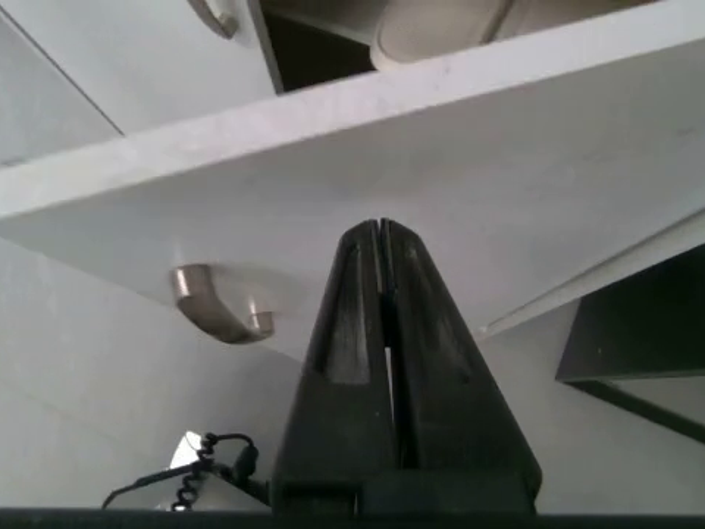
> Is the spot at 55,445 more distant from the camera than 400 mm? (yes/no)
yes
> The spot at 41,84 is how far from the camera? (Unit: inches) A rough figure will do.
about 44 in
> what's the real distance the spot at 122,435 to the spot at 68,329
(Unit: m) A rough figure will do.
about 0.25 m
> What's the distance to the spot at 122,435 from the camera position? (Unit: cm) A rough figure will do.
about 93 cm
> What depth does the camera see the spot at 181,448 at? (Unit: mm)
about 911 mm
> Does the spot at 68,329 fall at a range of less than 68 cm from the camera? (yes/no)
no
